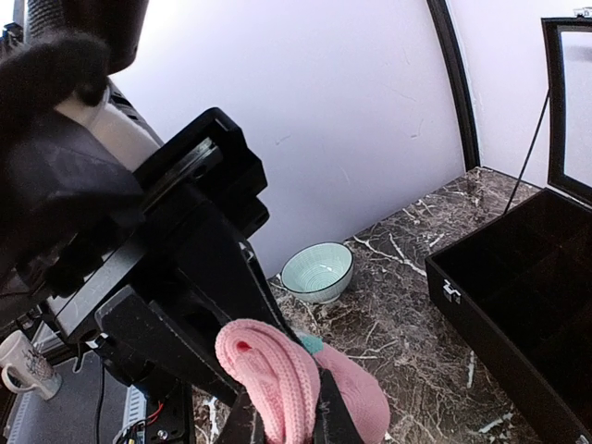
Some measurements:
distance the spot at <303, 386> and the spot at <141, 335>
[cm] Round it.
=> 6 cm
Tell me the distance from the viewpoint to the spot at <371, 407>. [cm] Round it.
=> 9 cm
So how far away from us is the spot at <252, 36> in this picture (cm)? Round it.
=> 47 cm
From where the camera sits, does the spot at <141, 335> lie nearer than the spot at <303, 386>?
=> no
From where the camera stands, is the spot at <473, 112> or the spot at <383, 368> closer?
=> the spot at <383, 368>
